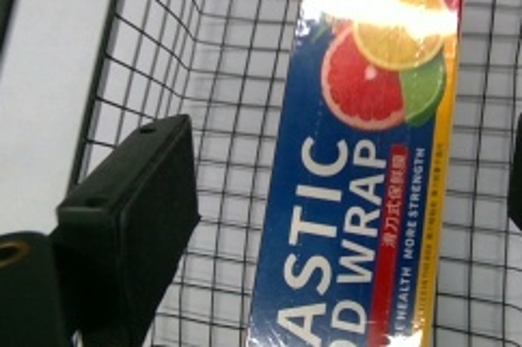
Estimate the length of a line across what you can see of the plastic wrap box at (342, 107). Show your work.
True size ≈ 5.0 cm
Edge pixels: (283, 101), (452, 119)
Apparent size = √((452 - 283)² + (119 - 101)²) = 170 px
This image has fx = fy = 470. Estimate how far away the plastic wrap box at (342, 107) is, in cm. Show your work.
Depth = focal length · true size / apparent size = 470 · 5.0 / 170 = 13.8 cm
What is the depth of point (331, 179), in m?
0.137
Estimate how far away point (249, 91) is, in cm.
20.9
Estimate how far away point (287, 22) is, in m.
0.212
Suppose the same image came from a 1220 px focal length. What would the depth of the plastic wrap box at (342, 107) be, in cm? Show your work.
Depth = focal length · true size / apparent size = 1220 · 5.0 / 170 = 35.9 cm
